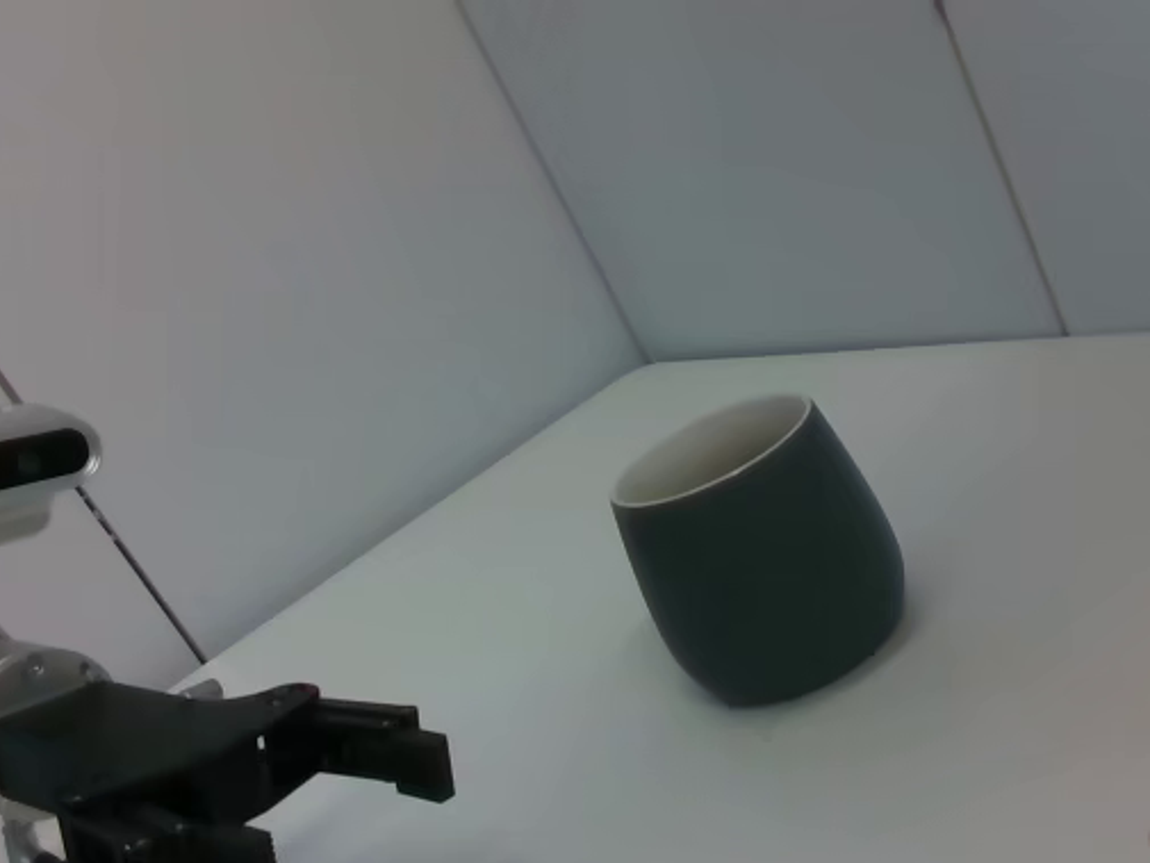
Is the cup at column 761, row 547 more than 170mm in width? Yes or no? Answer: no
